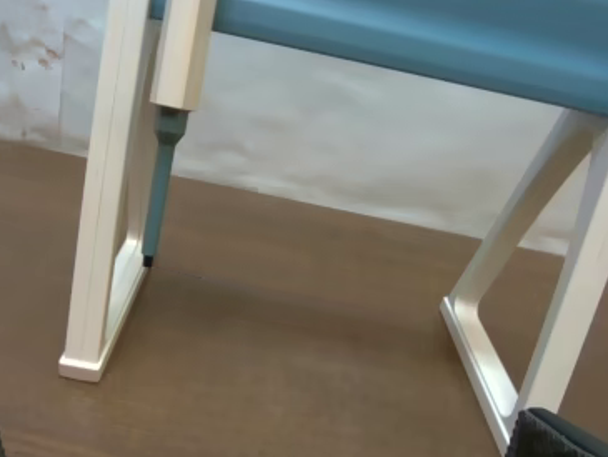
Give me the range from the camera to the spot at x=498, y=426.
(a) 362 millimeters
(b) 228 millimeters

(a) 362 millimeters

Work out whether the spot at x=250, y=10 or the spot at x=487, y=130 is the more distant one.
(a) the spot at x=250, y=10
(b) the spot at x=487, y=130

(b) the spot at x=487, y=130

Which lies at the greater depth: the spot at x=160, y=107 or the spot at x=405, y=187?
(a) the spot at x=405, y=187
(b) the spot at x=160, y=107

(a) the spot at x=405, y=187

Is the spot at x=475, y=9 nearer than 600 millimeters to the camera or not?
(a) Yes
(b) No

(a) Yes

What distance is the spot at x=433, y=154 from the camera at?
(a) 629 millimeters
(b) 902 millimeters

(a) 629 millimeters

